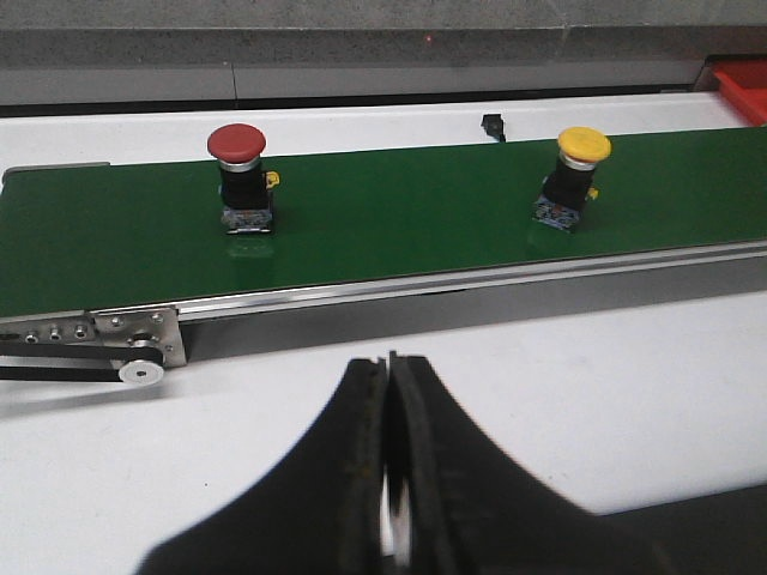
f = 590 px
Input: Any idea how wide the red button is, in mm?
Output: Roughly 36 millimetres.
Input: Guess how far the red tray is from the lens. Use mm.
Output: 768 millimetres, roughly.
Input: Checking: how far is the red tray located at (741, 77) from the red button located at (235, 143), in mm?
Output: 698 millimetres or so.
